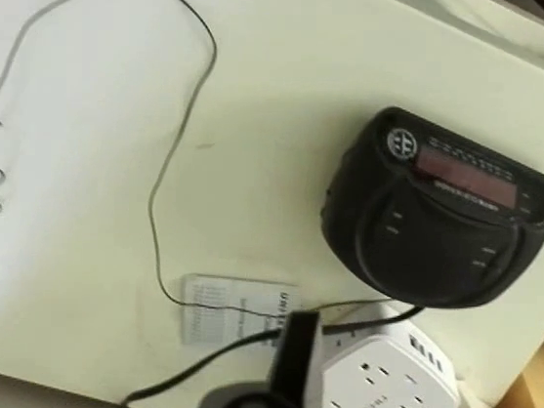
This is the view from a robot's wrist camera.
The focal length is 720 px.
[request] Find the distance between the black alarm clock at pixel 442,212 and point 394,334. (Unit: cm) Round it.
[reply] Around 11 centimeters.
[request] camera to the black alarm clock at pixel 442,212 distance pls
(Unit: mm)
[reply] Around 403 millimeters.
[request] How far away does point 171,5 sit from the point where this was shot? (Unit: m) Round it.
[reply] Around 0.42 meters.
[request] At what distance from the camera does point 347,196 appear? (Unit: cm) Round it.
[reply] Around 41 centimeters.
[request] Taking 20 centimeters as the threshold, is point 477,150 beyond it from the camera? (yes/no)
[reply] Yes.
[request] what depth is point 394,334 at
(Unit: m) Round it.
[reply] Around 0.47 meters.
